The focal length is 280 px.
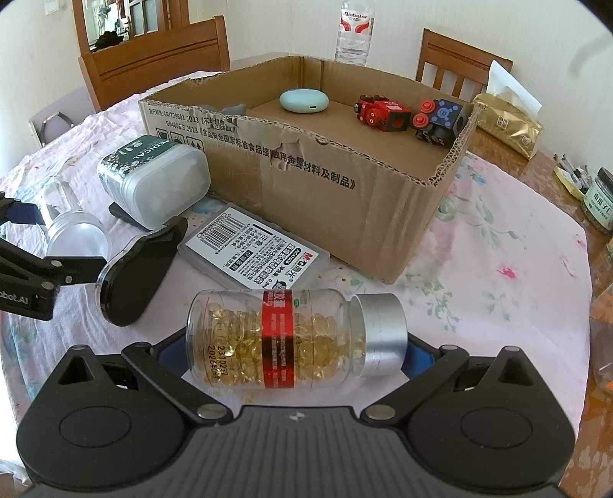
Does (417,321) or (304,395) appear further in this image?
(417,321)

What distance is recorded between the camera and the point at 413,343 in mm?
110

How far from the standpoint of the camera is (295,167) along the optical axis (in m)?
0.15

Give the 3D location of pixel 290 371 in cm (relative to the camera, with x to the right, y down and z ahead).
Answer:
(-0.2, 4.2, 10.6)

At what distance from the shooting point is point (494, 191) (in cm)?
25.0

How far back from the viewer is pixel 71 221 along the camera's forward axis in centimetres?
14.0

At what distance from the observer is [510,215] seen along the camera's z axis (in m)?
0.23

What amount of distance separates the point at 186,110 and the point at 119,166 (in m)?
0.06

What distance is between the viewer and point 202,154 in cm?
18.5

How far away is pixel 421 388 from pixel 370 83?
35.8 cm

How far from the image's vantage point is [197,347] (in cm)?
10.0

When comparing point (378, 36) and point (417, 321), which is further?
point (378, 36)

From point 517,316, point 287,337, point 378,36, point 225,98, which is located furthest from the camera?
point 378,36

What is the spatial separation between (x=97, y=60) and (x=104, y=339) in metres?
0.63

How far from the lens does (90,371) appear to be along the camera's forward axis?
0.203 feet

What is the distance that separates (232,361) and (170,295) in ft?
0.27

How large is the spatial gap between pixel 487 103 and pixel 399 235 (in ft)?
1.39

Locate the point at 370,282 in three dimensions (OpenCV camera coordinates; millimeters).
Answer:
(46, 12, 174)

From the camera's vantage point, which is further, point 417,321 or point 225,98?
point 225,98

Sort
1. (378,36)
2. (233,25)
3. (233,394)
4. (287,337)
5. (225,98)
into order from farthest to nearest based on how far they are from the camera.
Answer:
(233,25)
(378,36)
(225,98)
(233,394)
(287,337)

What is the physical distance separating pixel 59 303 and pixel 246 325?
6.36 inches

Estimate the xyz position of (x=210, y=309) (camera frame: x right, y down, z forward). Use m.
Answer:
(-0.033, 0.018, 0.106)

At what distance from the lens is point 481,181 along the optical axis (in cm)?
25.8
